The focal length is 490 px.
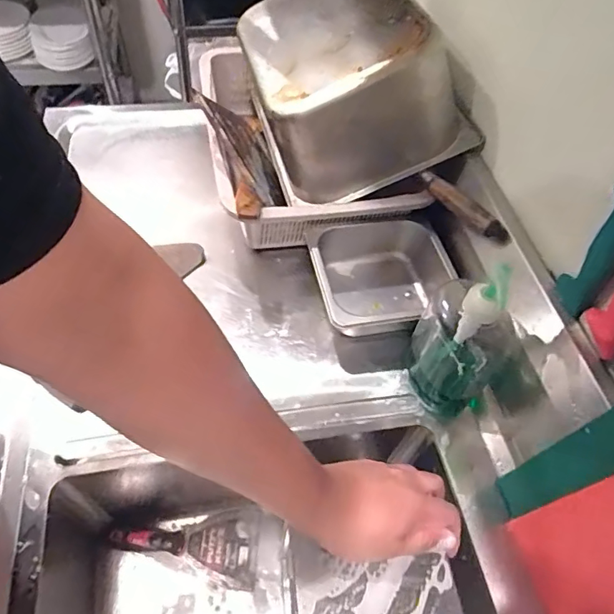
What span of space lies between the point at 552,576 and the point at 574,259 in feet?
0.971

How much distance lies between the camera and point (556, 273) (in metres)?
0.519

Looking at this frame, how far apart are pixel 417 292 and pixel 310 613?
40.2 centimetres

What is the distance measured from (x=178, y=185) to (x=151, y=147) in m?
0.075

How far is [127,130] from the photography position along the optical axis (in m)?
0.812

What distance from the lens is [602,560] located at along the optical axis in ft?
1.364

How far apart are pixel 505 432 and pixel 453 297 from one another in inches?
6.95

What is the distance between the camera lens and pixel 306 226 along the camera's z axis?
0.630 m

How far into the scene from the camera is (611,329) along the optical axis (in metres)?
0.447

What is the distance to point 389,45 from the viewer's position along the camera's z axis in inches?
21.24

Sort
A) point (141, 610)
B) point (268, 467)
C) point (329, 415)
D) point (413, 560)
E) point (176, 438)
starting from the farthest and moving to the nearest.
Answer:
point (141, 610), point (329, 415), point (413, 560), point (268, 467), point (176, 438)

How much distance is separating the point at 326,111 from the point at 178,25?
0.534 meters

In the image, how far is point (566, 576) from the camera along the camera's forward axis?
0.444 m

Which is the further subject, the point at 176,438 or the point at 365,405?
the point at 365,405

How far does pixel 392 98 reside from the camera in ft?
1.835

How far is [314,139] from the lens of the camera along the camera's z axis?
0.576 metres

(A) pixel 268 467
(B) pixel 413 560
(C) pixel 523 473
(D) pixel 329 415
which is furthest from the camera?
(D) pixel 329 415

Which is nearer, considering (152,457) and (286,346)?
(152,457)

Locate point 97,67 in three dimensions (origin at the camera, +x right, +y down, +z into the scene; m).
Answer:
(-0.623, -0.715, 1.428)

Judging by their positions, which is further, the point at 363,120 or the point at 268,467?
the point at 363,120

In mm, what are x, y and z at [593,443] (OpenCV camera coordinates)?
(238, 113, 419)

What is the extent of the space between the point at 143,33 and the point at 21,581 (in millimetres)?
1871

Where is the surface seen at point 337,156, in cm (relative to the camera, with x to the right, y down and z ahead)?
(3.7, -18.6, 60.6)
